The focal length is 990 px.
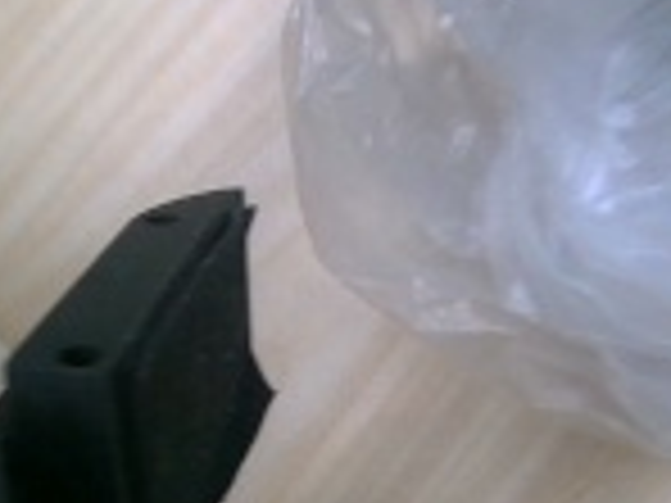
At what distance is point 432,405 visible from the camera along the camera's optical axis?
0.175 meters

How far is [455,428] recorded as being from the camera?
0.174 meters

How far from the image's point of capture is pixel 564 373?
17.0 cm

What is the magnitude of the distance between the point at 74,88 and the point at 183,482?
0.132m

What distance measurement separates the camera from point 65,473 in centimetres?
7.6

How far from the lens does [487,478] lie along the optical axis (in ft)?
0.561

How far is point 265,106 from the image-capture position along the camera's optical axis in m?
0.192

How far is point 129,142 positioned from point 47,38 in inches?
1.12

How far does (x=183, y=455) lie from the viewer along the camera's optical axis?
85mm

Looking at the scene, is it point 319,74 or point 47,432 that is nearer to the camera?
point 47,432

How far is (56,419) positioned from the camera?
0.245 feet

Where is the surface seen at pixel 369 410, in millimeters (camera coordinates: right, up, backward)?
(7, -29, -178)

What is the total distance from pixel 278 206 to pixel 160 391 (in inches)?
4.33

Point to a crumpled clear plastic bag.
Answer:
(568, 206)

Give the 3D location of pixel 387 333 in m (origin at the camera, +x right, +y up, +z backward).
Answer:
(0.010, -0.015, -0.179)

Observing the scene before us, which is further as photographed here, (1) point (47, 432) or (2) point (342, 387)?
(2) point (342, 387)

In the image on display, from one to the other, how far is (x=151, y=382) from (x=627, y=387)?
110 millimetres

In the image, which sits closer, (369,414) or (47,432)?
(47,432)
